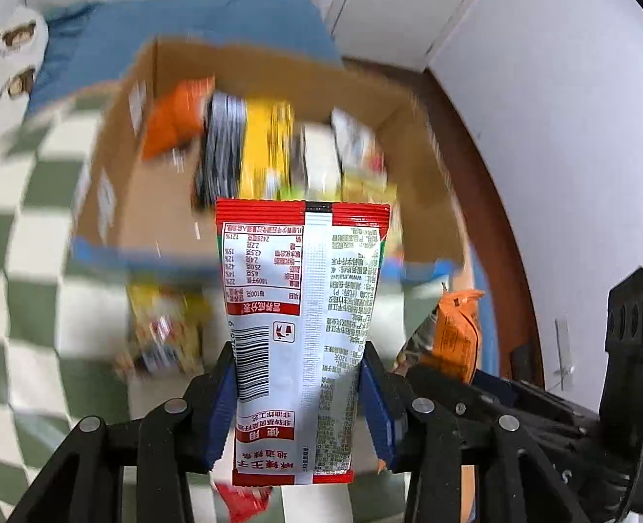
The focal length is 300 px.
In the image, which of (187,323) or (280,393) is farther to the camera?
(187,323)

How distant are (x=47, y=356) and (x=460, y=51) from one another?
2372mm

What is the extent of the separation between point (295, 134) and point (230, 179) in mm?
120

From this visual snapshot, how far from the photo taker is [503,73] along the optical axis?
129.7cm

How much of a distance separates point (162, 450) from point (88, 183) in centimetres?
21.4

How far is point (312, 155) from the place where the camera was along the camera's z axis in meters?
0.346

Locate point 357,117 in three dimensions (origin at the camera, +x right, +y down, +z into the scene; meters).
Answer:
(0.051, -0.192, 0.366)

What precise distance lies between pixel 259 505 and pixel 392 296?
0.960 feet

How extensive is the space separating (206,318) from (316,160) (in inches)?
8.61

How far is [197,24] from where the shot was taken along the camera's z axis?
814 millimetres

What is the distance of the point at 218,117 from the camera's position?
0.285m

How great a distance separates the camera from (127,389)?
22.7 centimetres

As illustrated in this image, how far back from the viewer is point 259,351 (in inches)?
3.90

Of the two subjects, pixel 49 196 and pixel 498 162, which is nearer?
pixel 49 196

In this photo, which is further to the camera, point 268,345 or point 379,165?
point 379,165

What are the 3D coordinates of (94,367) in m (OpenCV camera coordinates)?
(-0.218, 0.103, 0.216)

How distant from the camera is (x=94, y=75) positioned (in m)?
0.631

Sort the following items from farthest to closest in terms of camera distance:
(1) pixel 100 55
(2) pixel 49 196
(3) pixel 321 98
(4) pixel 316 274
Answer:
(1) pixel 100 55 > (3) pixel 321 98 > (2) pixel 49 196 > (4) pixel 316 274

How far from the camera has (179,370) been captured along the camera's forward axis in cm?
24.6

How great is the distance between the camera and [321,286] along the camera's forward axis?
0.322 feet

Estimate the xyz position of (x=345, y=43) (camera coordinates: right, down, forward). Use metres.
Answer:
(0.188, -1.421, 1.583)

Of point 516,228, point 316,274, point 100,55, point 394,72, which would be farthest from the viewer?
point 394,72

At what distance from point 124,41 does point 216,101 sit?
969 millimetres
